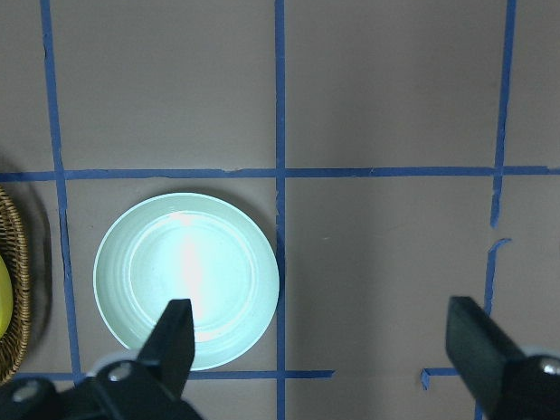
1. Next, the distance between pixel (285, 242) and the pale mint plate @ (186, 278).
117 millimetres.
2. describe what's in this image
A wrist view of a grey surface marked with a blue tape grid, with a pale mint plate, part of a woven basket holding something yellow at the left edge, and two dark gripper fingers at the bottom.
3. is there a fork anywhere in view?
No, there's no fork in view.
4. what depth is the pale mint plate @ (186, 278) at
473 millimetres.
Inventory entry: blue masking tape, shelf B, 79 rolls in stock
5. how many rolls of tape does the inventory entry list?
79 rolls
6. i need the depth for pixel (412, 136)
453 millimetres.
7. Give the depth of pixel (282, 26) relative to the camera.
436 millimetres.
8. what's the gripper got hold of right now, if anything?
Nothing, the fingers are open and empty.
